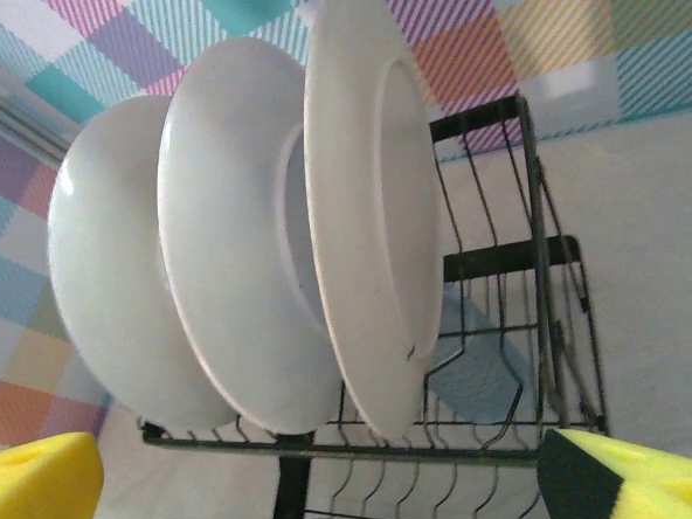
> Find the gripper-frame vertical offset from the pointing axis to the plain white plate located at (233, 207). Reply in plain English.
It's 2.1cm up.
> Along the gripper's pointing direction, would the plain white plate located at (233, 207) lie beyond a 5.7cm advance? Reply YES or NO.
YES
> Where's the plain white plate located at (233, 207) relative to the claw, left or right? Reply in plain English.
Left, that's it.
